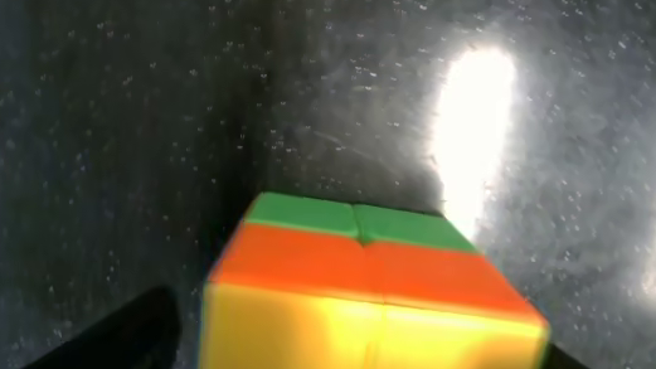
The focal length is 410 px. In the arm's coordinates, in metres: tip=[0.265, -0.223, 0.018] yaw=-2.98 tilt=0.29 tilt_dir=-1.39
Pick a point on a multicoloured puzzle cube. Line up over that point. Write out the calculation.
Multicoloured puzzle cube: at (364, 297)
Where the gripper would land: (322, 295)
Error right in the picture: about 0.007 m
Error up in the picture: about 0.016 m
Picture right, in the arm's axes = (cos(yaw), sin(yaw)) = (cos(-2.98), sin(-2.98)) = (-0.987, -0.161)
Picture up, in the arm's axes = (-sin(yaw), cos(yaw)) = (0.161, -0.987)
Move = error right * picture right + error up * picture up = 0.007 * (-0.987, -0.161) + 0.016 * (0.161, -0.987) = (-0.004, -0.017) m
Goal = tip + move = (0.265, -0.223) + (-0.004, -0.017) = (0.261, -0.240) m
Distance to move = sqrt((-0.004)^2 + (-0.017)^2) = 0.017 m
Lined up to begin with (within 0.02 m)? 0.017 < 0.02, so yes
